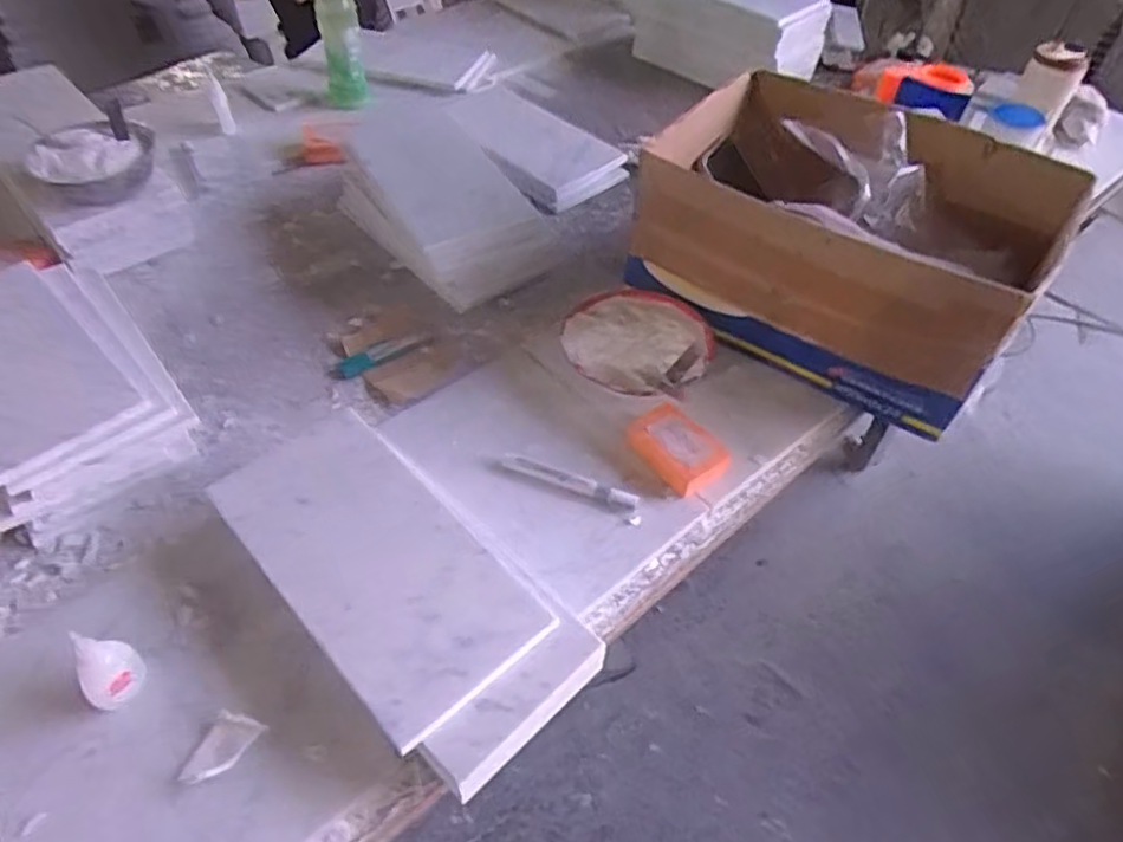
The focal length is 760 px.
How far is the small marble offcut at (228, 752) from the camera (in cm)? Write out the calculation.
Edges: (242, 713), (193, 784)
Real size ≈ 6.6 cm
Size in pixels = √((242 - 193)² + (784 - 713)²) = 86 px
Distance = focal length × real size / size in pixels = 760 × 6.6 / 86 = 58.3 cm
